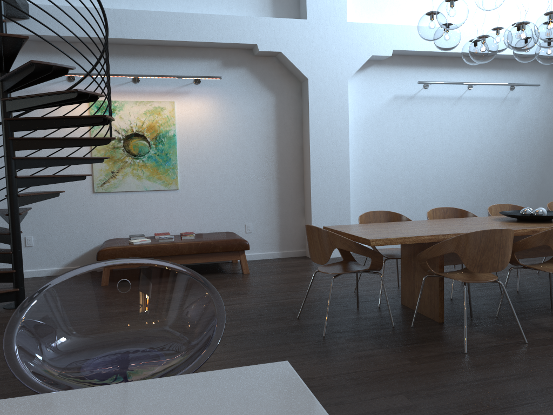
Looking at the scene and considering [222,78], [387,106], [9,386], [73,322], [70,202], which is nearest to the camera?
[73,322]

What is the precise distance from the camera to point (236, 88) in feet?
22.1

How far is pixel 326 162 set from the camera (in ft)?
22.4

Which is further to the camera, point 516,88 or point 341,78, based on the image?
point 516,88

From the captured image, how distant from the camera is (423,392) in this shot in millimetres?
2702

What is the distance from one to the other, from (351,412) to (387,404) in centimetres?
22

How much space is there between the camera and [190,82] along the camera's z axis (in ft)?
21.5

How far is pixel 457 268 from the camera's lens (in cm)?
597

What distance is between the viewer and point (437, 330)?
3704 millimetres

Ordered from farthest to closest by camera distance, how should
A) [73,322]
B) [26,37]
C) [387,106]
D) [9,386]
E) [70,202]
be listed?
[387,106]
[70,202]
[26,37]
[9,386]
[73,322]

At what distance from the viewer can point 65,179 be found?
5.32m

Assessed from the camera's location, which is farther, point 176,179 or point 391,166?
point 391,166

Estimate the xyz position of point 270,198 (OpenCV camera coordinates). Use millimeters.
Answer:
(-82, -129, 6959)

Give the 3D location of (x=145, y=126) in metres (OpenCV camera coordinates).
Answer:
(-1.76, -1.09, 6.43)

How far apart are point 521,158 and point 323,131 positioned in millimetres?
3684

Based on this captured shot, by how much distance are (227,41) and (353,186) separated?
2.79 metres

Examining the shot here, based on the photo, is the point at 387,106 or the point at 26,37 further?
the point at 387,106

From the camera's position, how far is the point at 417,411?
8.17 feet

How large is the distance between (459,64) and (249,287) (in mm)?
5080

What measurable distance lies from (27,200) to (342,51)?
4.49 meters

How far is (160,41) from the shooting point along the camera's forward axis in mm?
6223

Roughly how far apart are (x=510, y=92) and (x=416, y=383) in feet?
21.8

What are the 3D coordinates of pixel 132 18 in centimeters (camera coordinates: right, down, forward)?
(-182, -238, 603)
